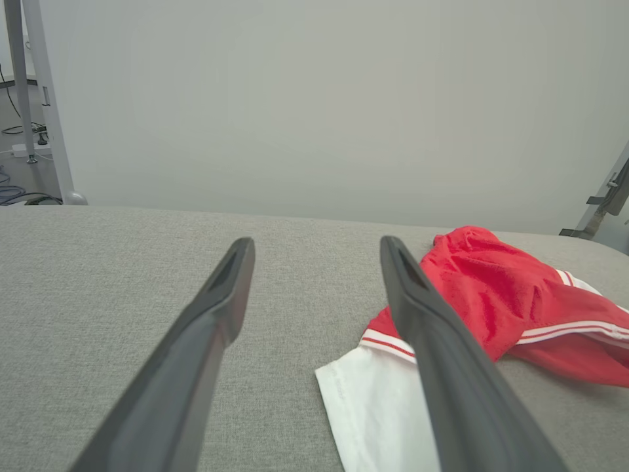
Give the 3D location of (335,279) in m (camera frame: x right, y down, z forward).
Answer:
(0.022, 0.046, 0.341)

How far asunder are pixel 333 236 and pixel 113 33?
50.3 cm

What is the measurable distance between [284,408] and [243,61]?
543mm

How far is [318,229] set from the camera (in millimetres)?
445

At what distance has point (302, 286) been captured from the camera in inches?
12.71

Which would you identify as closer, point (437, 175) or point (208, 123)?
point (208, 123)

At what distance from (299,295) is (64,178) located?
24.71 inches

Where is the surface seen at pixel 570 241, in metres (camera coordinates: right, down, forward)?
(0.463, 0.010, 0.581)

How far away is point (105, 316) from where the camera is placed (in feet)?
0.836

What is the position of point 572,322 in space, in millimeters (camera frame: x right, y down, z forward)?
(219, 73, 274)

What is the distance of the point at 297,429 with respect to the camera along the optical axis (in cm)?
20.9

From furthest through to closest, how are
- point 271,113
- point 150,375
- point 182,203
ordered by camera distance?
point 182,203
point 271,113
point 150,375

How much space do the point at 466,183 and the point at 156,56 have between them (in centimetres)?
66.2

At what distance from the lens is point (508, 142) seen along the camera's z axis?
26.01 inches

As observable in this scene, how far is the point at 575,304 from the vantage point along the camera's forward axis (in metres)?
0.296

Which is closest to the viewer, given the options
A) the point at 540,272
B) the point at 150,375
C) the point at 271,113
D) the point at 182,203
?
the point at 150,375

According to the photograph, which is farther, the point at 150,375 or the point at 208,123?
the point at 208,123

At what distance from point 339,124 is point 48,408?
0.577 meters

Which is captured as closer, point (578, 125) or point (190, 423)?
point (190, 423)

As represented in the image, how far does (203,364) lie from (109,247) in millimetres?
331

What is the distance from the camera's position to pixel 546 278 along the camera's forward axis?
347mm

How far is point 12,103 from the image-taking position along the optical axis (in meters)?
1.963

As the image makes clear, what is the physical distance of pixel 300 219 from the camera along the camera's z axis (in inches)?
18.27
